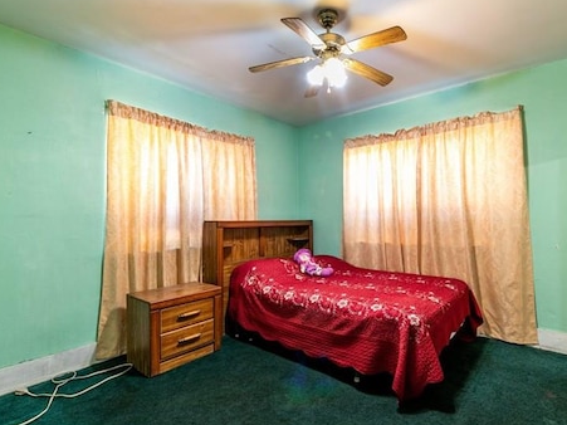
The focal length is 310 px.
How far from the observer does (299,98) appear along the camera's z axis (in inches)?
138

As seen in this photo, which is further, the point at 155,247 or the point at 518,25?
the point at 155,247

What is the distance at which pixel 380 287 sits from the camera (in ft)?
8.38

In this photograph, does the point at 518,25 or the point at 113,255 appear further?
the point at 113,255

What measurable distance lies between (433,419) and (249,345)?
1726mm

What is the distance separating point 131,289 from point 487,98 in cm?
380

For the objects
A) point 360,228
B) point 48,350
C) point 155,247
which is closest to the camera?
point 48,350

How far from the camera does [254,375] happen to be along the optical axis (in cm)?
236

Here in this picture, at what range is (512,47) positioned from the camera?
2.28 metres

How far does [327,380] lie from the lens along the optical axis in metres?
2.21

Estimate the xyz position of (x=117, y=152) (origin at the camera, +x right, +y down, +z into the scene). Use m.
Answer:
(-1.40, -0.51, 2.82)

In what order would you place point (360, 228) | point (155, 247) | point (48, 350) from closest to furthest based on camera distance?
point (48, 350) < point (155, 247) < point (360, 228)

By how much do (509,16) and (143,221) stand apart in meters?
3.29

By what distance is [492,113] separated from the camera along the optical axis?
277cm

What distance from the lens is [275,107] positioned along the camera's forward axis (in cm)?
381

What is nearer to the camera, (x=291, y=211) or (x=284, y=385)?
(x=284, y=385)

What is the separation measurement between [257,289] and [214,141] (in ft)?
5.65

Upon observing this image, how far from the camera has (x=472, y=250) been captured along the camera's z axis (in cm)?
287

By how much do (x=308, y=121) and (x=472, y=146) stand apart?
7.19ft

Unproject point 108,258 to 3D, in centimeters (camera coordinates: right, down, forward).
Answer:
(-145, 39, 275)

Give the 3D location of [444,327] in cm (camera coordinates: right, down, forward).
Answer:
(114, 81, 202)

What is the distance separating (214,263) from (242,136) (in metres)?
1.59

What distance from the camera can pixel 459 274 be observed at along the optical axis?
2.94 meters
